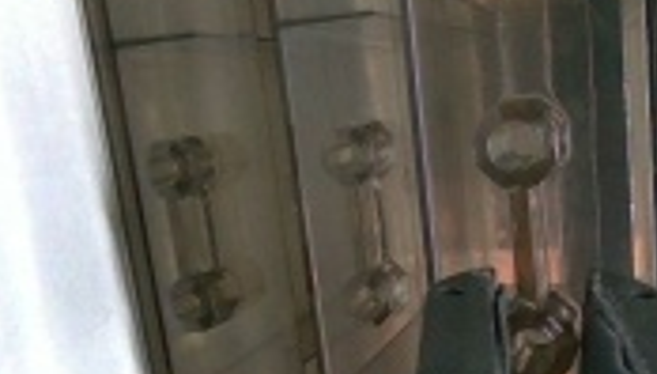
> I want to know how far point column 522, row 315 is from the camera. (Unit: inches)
Estimated at 4.8 in.
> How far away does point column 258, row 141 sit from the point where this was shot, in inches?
I'd say 6.1 in.
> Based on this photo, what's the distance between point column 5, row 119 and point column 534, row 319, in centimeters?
Somewhere around 9.2 cm.
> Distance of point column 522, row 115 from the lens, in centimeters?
I'd say 12.2 cm.
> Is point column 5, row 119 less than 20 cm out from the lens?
Yes.
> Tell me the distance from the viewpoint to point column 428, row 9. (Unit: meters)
It's 0.139 m away.
